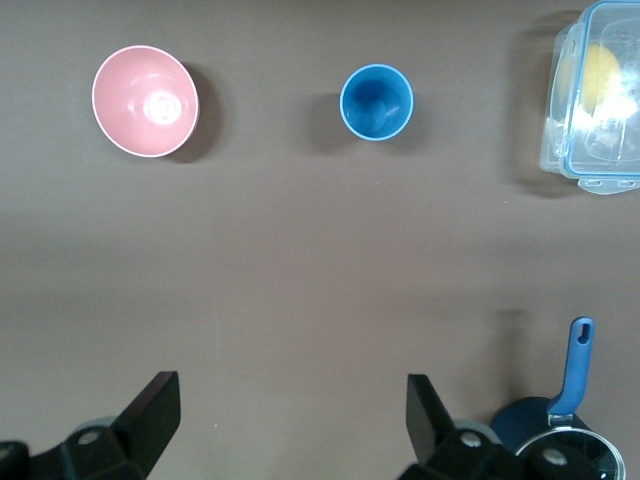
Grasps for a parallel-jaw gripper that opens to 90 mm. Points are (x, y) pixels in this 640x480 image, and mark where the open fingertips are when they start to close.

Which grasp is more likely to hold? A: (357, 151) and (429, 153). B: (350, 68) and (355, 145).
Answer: B

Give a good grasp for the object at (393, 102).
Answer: [[340, 84], [392, 141]]

